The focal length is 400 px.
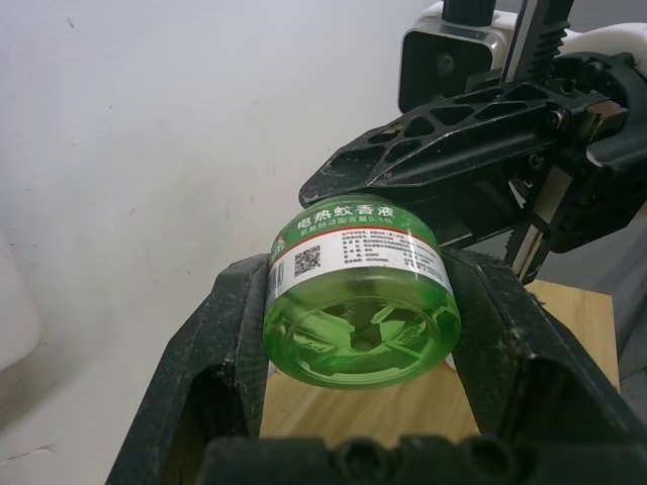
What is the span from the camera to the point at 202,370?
0.199 feet

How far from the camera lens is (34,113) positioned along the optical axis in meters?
0.179

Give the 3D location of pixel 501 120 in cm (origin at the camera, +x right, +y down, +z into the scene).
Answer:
(4.5, -3.0, 10.1)

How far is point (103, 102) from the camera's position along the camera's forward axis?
20.4cm

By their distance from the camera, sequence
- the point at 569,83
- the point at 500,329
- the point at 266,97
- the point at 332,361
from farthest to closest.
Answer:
the point at 266,97 > the point at 569,83 > the point at 332,361 > the point at 500,329

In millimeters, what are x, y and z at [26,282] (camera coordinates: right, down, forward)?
(-140, 20, 187)

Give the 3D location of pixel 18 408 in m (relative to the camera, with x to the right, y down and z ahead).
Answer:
(-0.150, 0.084, 0.196)

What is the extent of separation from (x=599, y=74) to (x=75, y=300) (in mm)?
243

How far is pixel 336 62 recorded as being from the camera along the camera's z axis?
1.270 ft

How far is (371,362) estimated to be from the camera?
9.2cm

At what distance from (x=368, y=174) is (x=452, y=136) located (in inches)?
0.88

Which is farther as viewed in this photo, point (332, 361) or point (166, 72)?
point (166, 72)

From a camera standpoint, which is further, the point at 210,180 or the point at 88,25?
the point at 210,180

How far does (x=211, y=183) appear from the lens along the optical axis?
0.278 meters

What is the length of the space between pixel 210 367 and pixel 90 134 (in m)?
0.187

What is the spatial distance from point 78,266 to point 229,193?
0.117 metres

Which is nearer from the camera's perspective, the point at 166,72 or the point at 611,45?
the point at 611,45

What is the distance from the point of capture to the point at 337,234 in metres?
0.080

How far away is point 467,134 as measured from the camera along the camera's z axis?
0.323 ft

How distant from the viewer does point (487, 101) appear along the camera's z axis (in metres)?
0.111

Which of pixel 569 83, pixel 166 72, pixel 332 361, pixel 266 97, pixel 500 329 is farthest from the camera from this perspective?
pixel 266 97

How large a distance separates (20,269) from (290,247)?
0.546 ft
